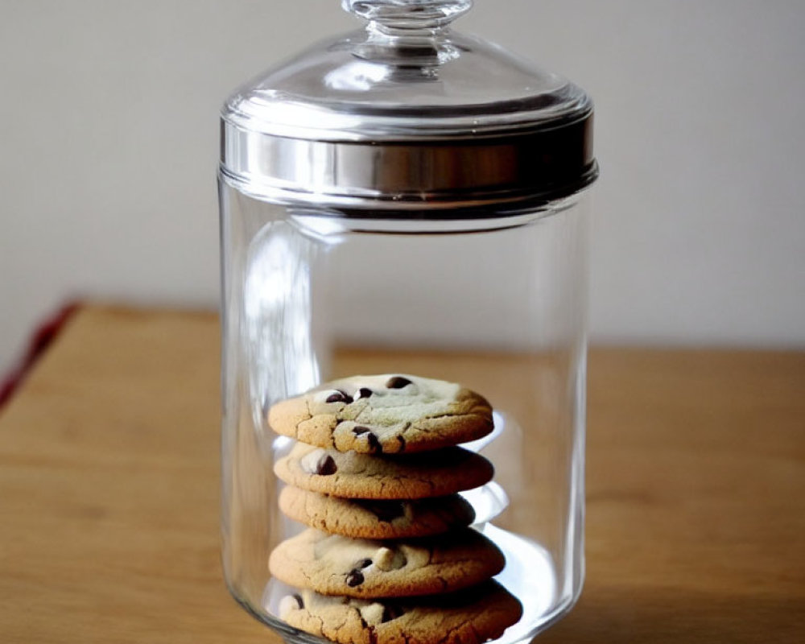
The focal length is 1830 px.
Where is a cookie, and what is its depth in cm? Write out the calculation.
Pixel: (385, 563)
Edge pixels: (269, 565), (504, 562)
Size in pixels = √((504 - 269)² + (565 - 562)²) = 235 px
Real size ≈ 7.5 cm
Depth = focal length · real size / size in pixels = 1830 · 7.5 / 235 = 58.4 cm
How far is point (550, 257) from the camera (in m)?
0.638
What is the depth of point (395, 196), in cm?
55.9
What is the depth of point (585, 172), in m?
0.596
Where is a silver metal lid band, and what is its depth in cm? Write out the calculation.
Pixel: (414, 169)
Edge pixels: (224, 169), (594, 166)
Size in pixels = √((594 - 224)² + (169 - 166)²) = 370 px
Real size ≈ 11.4 cm
Depth = focal length · real size / size in pixels = 1830 · 11.4 / 370 = 56.4 cm
